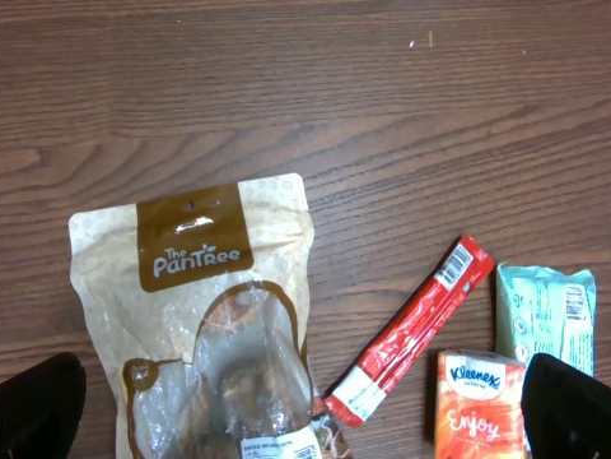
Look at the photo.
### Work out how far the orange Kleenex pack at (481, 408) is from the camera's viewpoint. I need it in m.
Roughly 0.267 meters

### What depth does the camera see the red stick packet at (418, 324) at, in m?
Roughly 0.292 meters

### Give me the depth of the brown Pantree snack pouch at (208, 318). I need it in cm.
Roughly 25.4 centimeters

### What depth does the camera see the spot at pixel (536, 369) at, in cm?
Roughly 9.0 centimeters

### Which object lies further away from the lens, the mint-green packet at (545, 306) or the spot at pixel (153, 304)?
The mint-green packet at (545, 306)

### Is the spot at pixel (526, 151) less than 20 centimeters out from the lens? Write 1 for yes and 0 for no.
0

